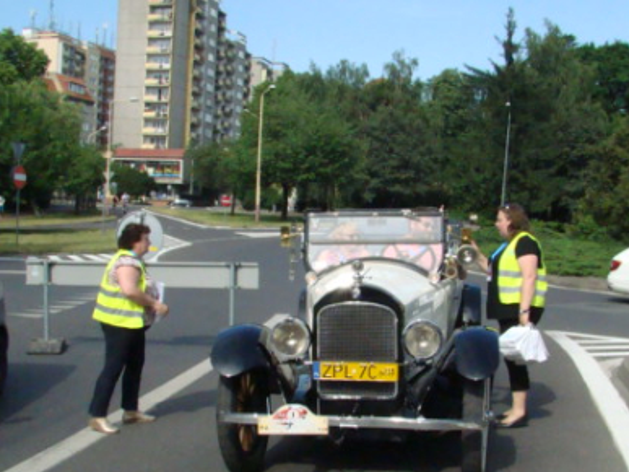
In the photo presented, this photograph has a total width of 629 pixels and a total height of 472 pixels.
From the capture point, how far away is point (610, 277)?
2168 centimetres

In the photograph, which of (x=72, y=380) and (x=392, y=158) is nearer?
(x=72, y=380)

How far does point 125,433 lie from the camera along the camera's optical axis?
7.24 metres

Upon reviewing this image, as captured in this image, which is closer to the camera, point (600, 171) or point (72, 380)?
point (72, 380)

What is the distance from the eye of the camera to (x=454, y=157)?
6084cm

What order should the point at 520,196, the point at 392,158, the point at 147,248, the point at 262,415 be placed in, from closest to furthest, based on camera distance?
the point at 262,415
the point at 147,248
the point at 520,196
the point at 392,158

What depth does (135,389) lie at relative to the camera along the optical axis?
750cm

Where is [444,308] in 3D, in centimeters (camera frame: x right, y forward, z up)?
(99, 690, -55)

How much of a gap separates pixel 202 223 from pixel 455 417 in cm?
5964

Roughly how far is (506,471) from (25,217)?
243 feet

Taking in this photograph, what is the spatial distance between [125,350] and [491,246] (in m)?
31.9

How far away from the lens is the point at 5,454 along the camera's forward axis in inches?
258

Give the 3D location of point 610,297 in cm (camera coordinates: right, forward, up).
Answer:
(768, 2336, -158)

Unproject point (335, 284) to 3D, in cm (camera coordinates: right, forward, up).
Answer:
(15, 652, -34)

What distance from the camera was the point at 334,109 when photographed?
74.9 m

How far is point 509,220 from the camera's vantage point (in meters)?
7.89

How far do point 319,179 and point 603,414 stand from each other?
61.3 metres

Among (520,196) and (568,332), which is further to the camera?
(520,196)

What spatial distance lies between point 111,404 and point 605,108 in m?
74.6

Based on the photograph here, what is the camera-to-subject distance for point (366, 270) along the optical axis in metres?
6.89

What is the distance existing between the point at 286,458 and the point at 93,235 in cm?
4188

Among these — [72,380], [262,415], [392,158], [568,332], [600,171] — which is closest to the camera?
[262,415]

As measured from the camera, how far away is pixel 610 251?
3074 cm
